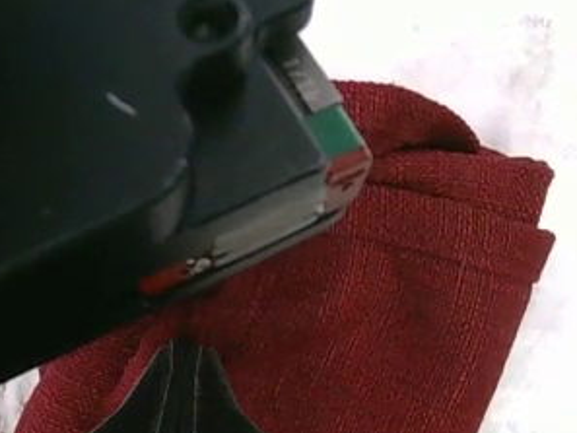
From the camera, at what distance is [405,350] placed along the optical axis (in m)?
0.149

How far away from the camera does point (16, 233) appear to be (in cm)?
4.0

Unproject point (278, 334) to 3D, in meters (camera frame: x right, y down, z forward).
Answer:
(-0.002, 0.024, 0.150)

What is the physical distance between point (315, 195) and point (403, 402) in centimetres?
10.3

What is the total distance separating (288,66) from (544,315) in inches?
5.05

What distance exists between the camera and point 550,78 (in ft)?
0.566

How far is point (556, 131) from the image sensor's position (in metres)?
0.172

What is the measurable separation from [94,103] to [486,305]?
0.385 ft

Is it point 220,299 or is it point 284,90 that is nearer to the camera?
point 284,90

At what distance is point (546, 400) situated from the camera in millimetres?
168

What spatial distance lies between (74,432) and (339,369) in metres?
0.058

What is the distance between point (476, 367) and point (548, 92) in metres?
0.064

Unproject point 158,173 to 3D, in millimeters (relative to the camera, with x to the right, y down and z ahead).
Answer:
(-7, -2, 42)

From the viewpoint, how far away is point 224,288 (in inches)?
6.03

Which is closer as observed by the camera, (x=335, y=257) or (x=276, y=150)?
(x=276, y=150)

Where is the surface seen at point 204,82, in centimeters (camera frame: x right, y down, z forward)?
(-0.5, -0.8, 4.9)

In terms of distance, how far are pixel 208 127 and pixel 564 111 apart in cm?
13.9

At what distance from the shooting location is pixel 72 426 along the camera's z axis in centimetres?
15.6

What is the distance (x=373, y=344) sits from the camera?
0.150 m

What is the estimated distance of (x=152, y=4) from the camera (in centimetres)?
4.8

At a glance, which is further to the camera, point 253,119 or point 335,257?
point 335,257
